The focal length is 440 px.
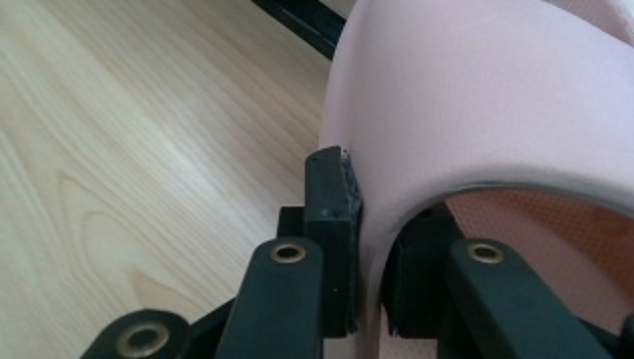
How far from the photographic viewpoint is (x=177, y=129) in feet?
0.815

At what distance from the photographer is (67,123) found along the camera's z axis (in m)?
0.243

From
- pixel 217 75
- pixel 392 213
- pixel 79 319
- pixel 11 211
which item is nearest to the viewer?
pixel 392 213

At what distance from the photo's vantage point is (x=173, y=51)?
11.11 inches

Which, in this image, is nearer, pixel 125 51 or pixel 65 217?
pixel 65 217

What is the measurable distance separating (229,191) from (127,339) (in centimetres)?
17.6

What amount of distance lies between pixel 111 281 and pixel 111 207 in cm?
3.9

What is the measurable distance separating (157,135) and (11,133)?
77 millimetres

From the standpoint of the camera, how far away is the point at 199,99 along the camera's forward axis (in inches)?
10.33

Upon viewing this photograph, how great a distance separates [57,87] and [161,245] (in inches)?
4.95

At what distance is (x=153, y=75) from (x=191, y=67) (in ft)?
0.078

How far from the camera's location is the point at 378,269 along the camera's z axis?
3.23 inches

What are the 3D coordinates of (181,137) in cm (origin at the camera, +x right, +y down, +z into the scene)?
(-7.6, -2.4, 24.6)

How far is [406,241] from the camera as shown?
0.077m

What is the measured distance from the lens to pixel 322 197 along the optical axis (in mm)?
82

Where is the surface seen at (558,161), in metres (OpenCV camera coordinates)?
(0.041, -0.003, 0.073)

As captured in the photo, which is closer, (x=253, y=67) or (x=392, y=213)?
(x=392, y=213)

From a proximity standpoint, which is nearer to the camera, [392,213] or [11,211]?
[392,213]

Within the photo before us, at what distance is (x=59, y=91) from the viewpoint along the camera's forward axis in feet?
0.835

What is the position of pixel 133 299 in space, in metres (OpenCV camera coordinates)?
(-0.082, 0.053, 0.197)

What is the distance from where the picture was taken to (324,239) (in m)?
0.076

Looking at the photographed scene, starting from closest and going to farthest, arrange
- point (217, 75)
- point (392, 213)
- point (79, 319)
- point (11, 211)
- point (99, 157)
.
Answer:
point (392, 213) → point (79, 319) → point (11, 211) → point (99, 157) → point (217, 75)

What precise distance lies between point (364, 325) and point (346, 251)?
0.065 feet
